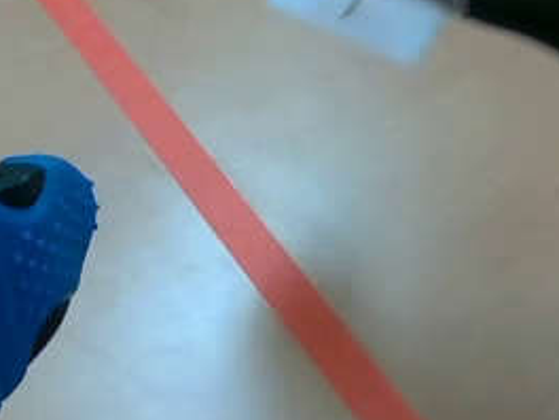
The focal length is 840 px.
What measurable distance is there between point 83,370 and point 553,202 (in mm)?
210

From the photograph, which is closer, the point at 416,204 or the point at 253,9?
the point at 416,204

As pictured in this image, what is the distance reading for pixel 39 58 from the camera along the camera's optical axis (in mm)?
383

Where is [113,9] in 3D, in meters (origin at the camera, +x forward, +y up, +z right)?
(0.407, 0.097, -0.080)

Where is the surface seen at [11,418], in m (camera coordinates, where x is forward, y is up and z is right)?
(0.288, -0.068, -0.087)

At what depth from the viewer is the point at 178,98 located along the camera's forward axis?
37.8 cm

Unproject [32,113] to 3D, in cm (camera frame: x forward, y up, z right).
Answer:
(36.4, 4.2, -10.4)

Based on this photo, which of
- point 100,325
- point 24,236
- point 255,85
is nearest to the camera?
point 24,236

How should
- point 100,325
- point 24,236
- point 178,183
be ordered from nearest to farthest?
point 24,236
point 100,325
point 178,183

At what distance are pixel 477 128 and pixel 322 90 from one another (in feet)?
0.247

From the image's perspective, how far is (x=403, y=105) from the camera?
39.1 cm

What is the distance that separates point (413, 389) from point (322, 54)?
175 millimetres

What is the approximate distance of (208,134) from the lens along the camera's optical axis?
368 mm

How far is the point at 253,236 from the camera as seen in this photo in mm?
339

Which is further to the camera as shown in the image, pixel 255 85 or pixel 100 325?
pixel 255 85

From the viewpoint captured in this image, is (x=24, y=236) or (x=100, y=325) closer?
(x=24, y=236)

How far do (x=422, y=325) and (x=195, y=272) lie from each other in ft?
0.294

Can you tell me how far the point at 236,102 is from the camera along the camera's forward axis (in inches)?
14.97

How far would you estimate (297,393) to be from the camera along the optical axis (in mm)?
302

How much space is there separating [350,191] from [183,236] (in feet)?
0.242

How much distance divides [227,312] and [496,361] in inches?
4.09

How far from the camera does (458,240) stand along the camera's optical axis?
1.144ft

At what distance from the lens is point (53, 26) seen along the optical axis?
0.396 meters
